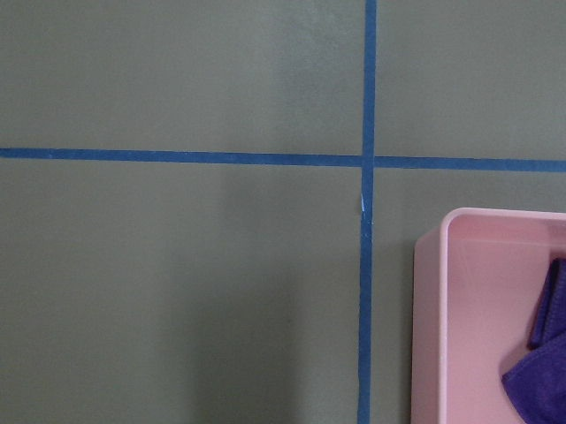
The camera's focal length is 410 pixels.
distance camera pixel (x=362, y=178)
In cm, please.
Looks like 35.7 cm.
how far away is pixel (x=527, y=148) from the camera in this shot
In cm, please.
It's about 35.0 cm away.
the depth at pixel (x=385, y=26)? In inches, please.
Looks like 14.6 in.
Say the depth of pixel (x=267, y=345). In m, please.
It's roughly 0.345 m from the lens.
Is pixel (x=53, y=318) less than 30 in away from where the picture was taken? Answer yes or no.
yes
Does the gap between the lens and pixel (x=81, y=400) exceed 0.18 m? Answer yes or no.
yes
